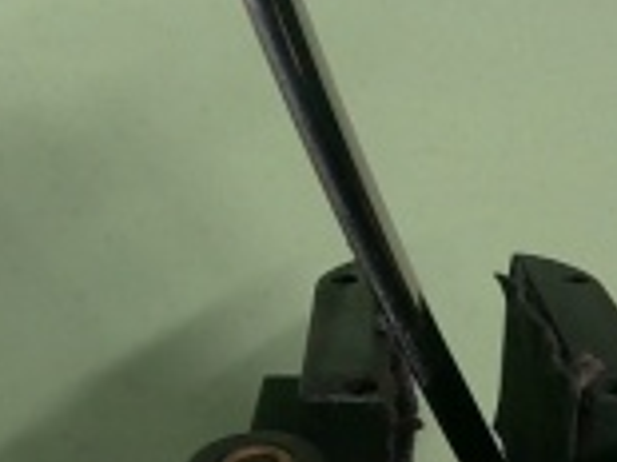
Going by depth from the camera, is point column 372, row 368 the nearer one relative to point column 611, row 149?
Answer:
yep
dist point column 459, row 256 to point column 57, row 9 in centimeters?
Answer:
approx. 7.8cm
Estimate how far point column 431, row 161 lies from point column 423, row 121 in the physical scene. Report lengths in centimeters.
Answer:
approx. 0.9cm
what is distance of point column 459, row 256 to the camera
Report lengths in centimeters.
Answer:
approx. 15.1cm
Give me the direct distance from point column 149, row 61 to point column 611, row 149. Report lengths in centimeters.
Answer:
approx. 9.5cm
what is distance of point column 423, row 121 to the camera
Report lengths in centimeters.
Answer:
approx. 16.3cm
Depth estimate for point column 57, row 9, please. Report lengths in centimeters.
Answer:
approx. 14.5cm
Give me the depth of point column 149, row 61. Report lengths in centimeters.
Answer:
approx. 14.7cm
